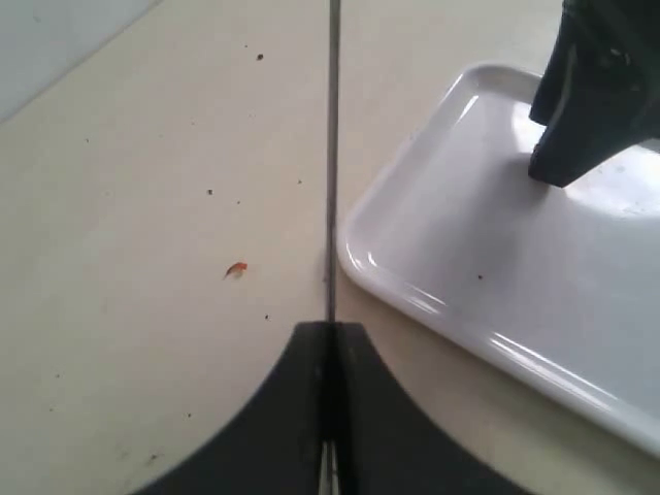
dist the surface at (642, 442) to the red crumb located at (237, 271)	19.9 cm
closer to camera (the red crumb located at (237, 271) vs the surface at (59, 107))	The red crumb located at (237, 271)
lens-to-surface at (421, 314) distance	24.9 cm
the surface at (547, 322) depth	24.9 cm
the surface at (105, 310) depth (from camera)	26.1 cm
the surface at (642, 442) depth estimate	21.0 cm
